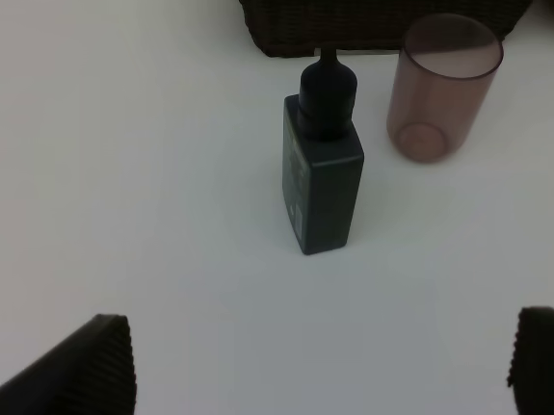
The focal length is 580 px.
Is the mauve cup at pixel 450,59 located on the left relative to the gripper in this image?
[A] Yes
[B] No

B

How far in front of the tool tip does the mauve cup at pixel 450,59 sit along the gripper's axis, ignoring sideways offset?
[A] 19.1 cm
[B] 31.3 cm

B

